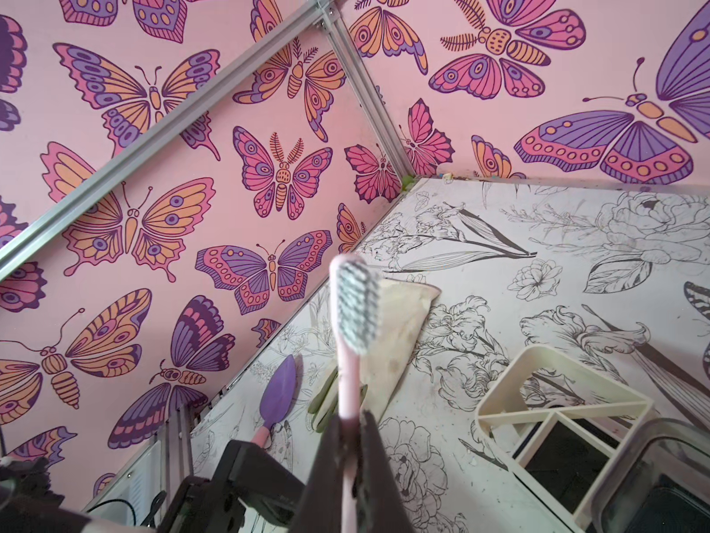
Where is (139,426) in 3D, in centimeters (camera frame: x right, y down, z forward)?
(-43.5, 30.0, 59.8)

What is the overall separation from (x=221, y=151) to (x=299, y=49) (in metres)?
0.24

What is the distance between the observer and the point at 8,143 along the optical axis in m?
0.41

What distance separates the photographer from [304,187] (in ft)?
2.16

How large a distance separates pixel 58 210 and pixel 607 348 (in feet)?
2.37

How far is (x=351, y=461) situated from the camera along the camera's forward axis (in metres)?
0.08

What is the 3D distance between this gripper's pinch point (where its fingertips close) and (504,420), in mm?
166

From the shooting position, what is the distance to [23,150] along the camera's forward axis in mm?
421

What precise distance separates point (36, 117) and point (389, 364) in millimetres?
604

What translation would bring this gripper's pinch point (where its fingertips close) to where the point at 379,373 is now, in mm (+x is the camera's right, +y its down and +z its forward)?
(34, 86, 312)

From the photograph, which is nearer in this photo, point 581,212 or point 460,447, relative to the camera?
point 460,447

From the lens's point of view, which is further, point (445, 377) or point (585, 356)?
point (445, 377)

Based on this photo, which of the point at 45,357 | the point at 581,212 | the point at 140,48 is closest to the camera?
the point at 581,212

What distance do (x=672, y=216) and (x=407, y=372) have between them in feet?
1.16

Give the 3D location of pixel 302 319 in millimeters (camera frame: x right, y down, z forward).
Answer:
(-106, 98, 602)

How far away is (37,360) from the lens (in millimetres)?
487

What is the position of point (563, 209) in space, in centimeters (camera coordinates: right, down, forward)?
(30.0, -7.6, 43.7)

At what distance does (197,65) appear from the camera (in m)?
0.50

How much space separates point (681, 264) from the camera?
315 mm

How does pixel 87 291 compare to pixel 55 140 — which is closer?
pixel 55 140

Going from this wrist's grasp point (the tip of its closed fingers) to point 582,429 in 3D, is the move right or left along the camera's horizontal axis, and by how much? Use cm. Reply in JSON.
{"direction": "right", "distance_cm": 13.9}

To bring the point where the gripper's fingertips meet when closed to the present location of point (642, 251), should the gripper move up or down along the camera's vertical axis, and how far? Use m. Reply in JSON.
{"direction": "up", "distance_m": 0.065}

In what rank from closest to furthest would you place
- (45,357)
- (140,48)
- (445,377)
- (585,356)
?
(585,356)
(445,377)
(140,48)
(45,357)

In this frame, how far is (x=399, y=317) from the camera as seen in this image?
45.7cm

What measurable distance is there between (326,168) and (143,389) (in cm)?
56.8

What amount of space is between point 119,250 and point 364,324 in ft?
1.95

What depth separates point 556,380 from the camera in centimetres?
30.8
